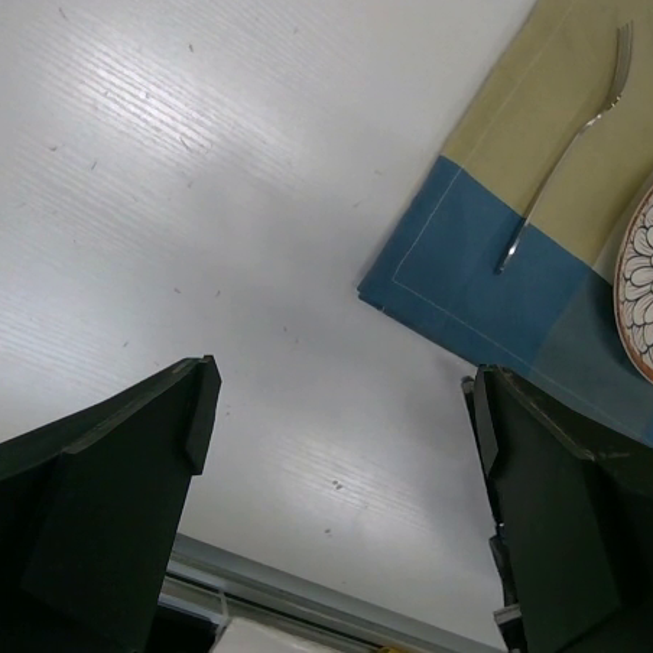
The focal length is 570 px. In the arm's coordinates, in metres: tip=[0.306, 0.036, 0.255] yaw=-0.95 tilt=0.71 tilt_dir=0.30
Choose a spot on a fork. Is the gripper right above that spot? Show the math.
Fork: pixel (568, 146)
Where the gripper would land: (263, 261)
Gap right in the picture ≈ 0.219 m
Gap up in the picture ≈ 0.079 m
Picture right, in the arm's axes = (cos(yaw), sin(yaw)) = (cos(-0.95), sin(-0.95)) = (0.582, -0.813)
Picture up, in the arm's axes = (-sin(yaw), cos(yaw)) = (0.813, 0.582)
Move = gap right × picture right + gap up × picture up = 0.219 × (0.582, -0.813) + 0.079 × (0.813, 0.582) = (0.192, -0.132) m
Target = tip + move = (0.306, 0.036) + (0.192, -0.132) = (0.498, -0.096) m
Distance to move = √(0.192² + (-0.132)²) = 0.233 m
Lined up (within 0.02 m)? 0.233 ≥ 0.02, so no
